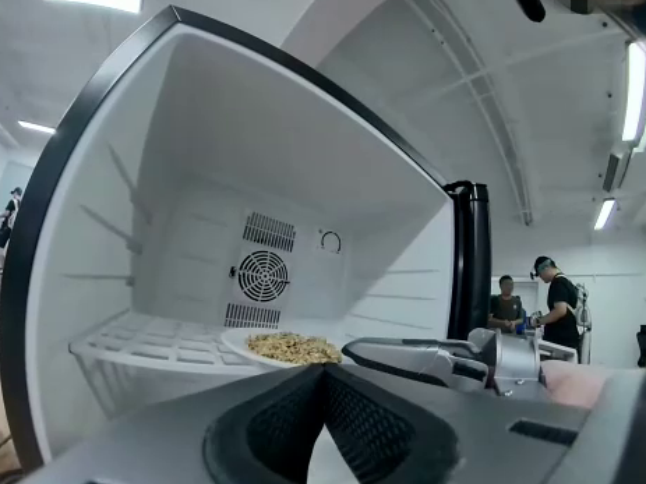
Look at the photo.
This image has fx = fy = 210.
[request] Width of the fan grille at (x=263, y=276) please. Measure in m. Leave out the unit.
[reply] 0.080
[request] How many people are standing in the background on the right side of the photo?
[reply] Two people
[request] closer one? the fan grille at (x=263, y=276) / the food at (x=296, y=350)
[reply] food
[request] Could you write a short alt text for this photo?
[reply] A robot gripper faces the open white interior of a fridge-like appliance holding a plate of food, with people in the background.
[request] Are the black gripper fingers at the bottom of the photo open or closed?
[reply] The gripper looks closed, with its finger tips meeting.
